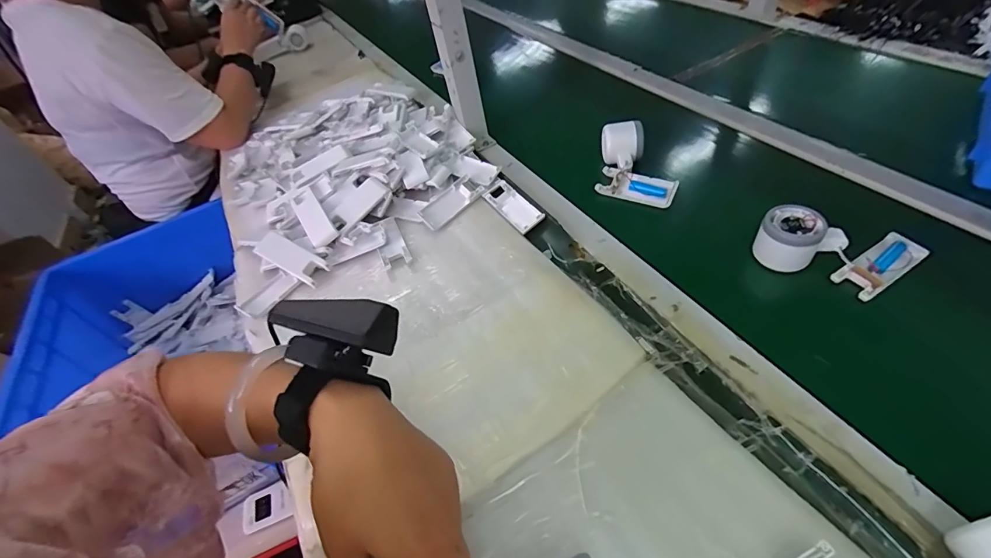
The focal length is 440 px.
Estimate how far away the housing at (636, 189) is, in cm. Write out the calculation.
Edge pixels: (596, 184), (672, 200)
True size ≈ 11.0 cm
Size in pixels = √((672 - 596)² + (200 - 184)²) = 78 px
Distance from the camera = focal length · true size / size in pixels = 440 · 11.0 / 78 = 62.1 cm
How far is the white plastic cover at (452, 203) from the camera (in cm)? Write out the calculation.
Edge pixels: (425, 223), (473, 181)
True size ≈ 9.3 cm
Size in pixels = √((473 - 425)² + (223 - 181)²) = 64 px
Distance from the camera = focal length · true size / size in pixels = 440 · 9.3 / 64 = 63.9 cm
